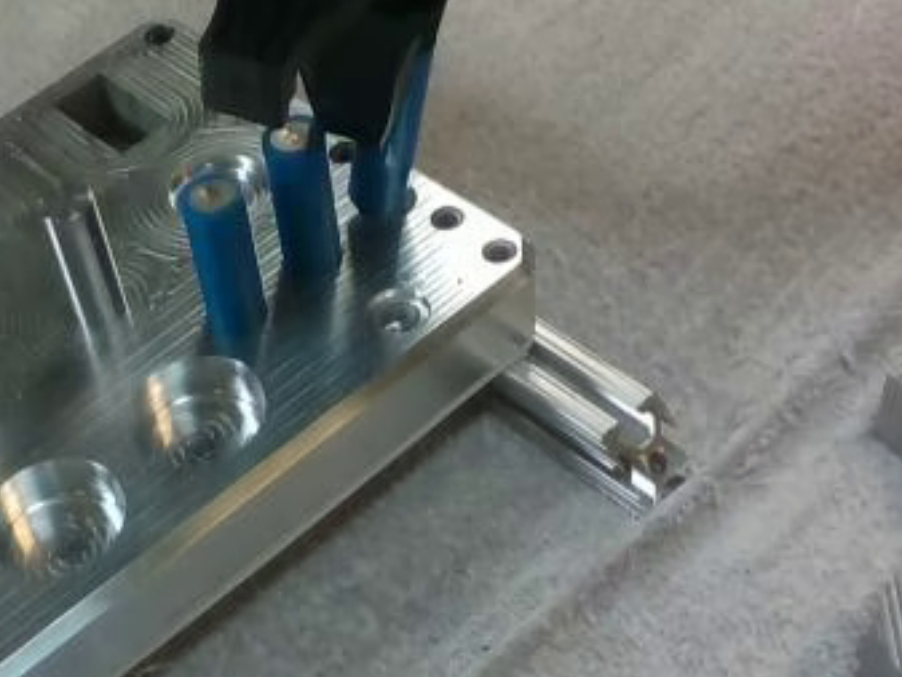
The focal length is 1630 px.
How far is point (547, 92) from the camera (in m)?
0.582
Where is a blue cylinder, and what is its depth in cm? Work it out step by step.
Pixel: (210, 202)
Endpoints: (205, 178), (247, 344)
Span in the image = √((247 − 205)² + (344 − 178)²) = 171 px
Physical span ≈ 4.8 cm
Depth = focal length × physical span ÷ span in the image = 1630 × 4.8 ÷ 171 = 45.8 cm
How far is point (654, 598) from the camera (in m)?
0.459
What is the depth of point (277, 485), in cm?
43.8
